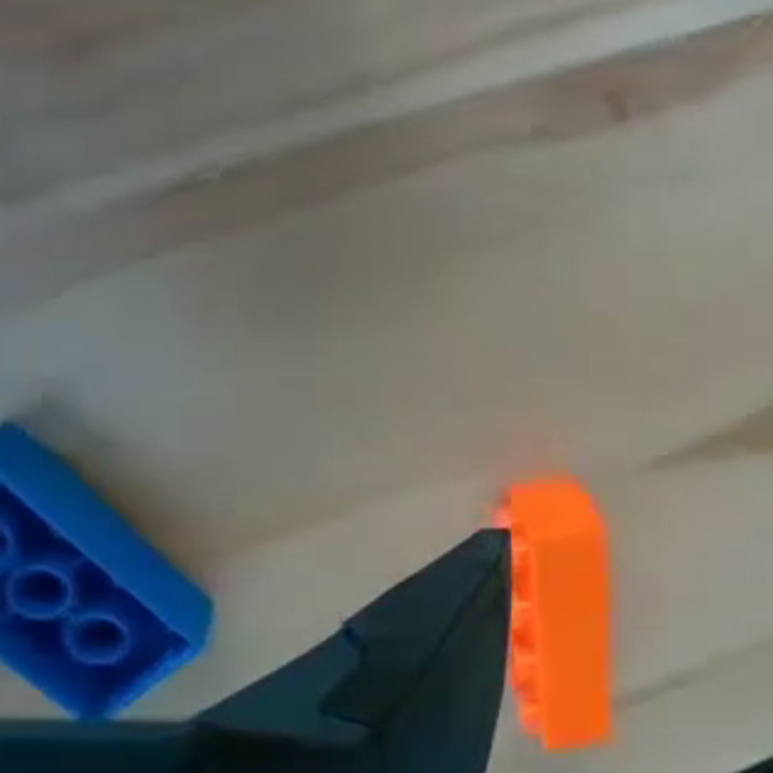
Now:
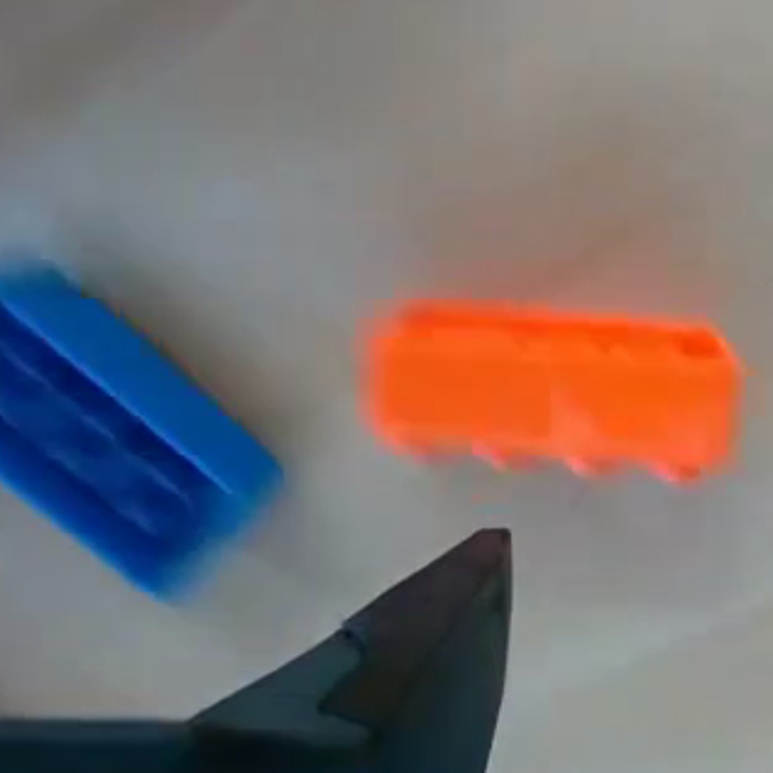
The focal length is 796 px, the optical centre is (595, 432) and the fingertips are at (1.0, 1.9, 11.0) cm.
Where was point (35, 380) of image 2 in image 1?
out of view
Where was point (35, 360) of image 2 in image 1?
out of view
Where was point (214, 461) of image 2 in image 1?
[152, 597]
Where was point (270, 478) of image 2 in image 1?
[203, 613]
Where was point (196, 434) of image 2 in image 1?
[137, 573]
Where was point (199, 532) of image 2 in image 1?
[138, 666]
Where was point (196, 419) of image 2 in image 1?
[145, 565]
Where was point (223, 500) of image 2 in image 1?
[163, 634]
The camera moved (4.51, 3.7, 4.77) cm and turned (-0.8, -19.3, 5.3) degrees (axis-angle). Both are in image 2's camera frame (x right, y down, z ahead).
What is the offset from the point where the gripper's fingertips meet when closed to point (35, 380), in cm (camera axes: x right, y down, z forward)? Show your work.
Match in image 1: out of view, so can't triangulate
Depth by eye ≈ 14.8 cm
Right of the camera ≈ -10.6 cm
Down from the camera ≈ -1.0 cm
From the fingertips = (right, down, depth) - fingertips = (-10.6, -1.0, 14.8) - (1.0, 1.9, 11.0) = (-11.6, -2.9, 3.8) cm
Between the fingers? no
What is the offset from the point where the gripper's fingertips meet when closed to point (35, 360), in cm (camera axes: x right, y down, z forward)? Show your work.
Match in image 1: out of view, so can't triangulate
Depth by eye ≈ 14.7 cm
Right of the camera ≈ -10.5 cm
Down from the camera ≈ -1.4 cm
From the fingertips = (right, down, depth) - fingertips = (-10.5, -1.4, 14.7) - (1.0, 1.9, 11.0) = (-11.5, -3.3, 3.7) cm
Between the fingers? no
